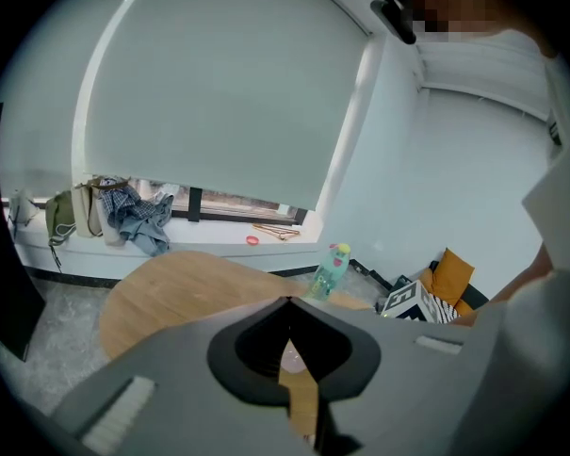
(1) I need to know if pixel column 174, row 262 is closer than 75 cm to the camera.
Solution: yes
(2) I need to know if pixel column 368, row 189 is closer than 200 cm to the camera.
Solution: yes
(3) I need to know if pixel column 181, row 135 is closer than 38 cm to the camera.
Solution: no
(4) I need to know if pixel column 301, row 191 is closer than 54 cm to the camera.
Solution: no
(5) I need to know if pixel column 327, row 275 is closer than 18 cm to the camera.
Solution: no
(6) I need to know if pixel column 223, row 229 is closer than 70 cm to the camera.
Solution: no
